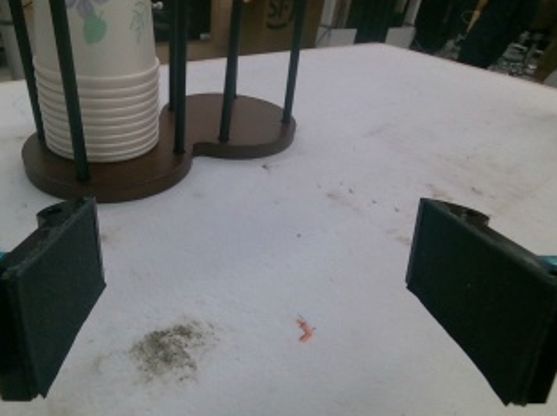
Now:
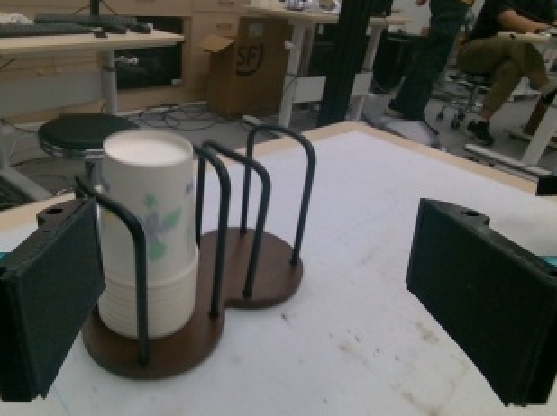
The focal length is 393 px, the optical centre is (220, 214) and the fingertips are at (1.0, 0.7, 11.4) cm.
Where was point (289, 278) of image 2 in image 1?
[276, 132]
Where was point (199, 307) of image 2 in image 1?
[161, 144]
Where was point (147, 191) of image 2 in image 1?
out of view
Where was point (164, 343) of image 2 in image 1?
[110, 166]
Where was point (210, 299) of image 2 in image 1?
[177, 141]
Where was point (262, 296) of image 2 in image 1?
[241, 142]
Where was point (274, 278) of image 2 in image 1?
[259, 129]
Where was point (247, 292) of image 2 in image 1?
[223, 138]
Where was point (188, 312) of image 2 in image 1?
[145, 144]
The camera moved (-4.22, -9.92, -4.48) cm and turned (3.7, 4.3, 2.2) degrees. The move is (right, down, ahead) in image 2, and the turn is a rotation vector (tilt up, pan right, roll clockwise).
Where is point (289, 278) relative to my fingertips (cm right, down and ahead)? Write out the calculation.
Same point in image 1: (276, 132)
Lens distortion: small
Corrected for the turn = (276, 132) rotated by (-3.7, -4.3, -2.2) degrees = (243, 157)
Parallax in y = 157 - 278 = -121 px
Pixels from centre = 157 - 214 = -57 px
Depth = (focal length * move down - pixels from centre * move ahead) / parallax = (393 * (-9.92) - (-57) * (-4.48)) / (-121) = (-3898.56 - 255.36) / (-121) = -4153.92 / (-121) = 34.3 cm
Right of the camera = (x - centre x) * depth / focal length = (289 - 220) * 34.3 / 393 = 6.0 cm
Down from the camera = (y - centre y) * depth / focal length = (278 - 214) * 34.3 / 393 = 5.6 cm
From the fingertips = (right, down, depth) - fingertips = (6.0, 5.6, 34.3) - (1.0, 0.7, 11.4) = (5.0, 4.9, 22.9) cm
Between the fingers? no
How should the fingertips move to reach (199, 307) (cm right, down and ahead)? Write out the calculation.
Same point in image 1: (161, 144)
Lens distortion: small
Corrected for the turn = (161, 144) rotated by (-3.7, -4.3, -2.2) degrees = (129, 172)
Parallax in y = 172 - 307 = -135 px
Pixels from centre = 172 - 214 = -42 px
Depth = (focal length * move down - pixels from centre * move ahead) / parallax = (393 * (-9.92) - (-42) * (-4.48)) / (-135) = (-3898.56 - 188.16) / (-135) = -4086.72 / (-135) = 30.3 cm
Right of the camera = (x - centre x) * depth / focal length = (199 - 220) * 30.3 / 393 = -1.6 cm
Down from the camera = (y - centre y) * depth / focal length = (307 - 214) * 30.3 / 393 = 7.2 cm
From the fingertips = (right, down, depth) - fingertips = (-1.6, 7.2, 30.3) - (1.0, 0.7, 11.4) = (-2.6, 6.5, 18.9) cm
Between the fingers? no
